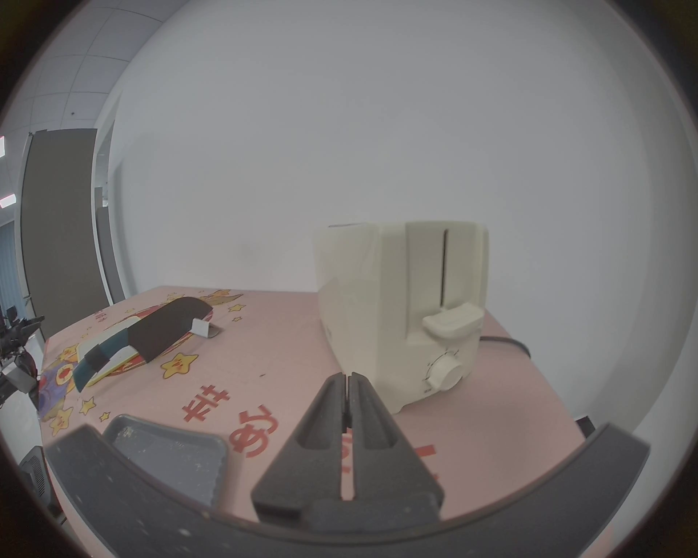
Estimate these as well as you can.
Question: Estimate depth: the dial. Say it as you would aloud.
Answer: thirteen centimetres

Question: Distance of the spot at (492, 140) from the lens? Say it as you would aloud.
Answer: twenty-eight centimetres

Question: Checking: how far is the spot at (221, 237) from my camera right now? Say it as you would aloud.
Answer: forty-nine centimetres

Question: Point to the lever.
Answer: (452, 319)

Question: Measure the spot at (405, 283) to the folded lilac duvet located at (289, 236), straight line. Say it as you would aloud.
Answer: not found

